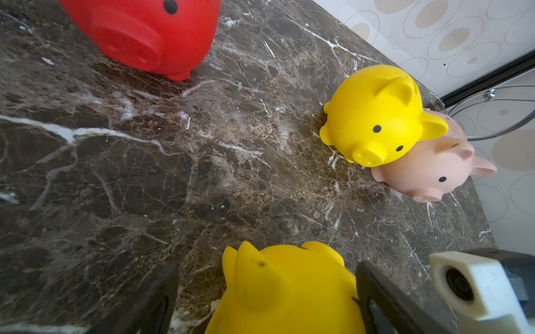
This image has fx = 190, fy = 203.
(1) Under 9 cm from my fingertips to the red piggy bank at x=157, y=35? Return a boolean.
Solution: False
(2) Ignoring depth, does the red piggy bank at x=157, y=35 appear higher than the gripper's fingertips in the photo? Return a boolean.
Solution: True
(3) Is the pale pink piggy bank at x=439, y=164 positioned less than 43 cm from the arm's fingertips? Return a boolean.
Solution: True
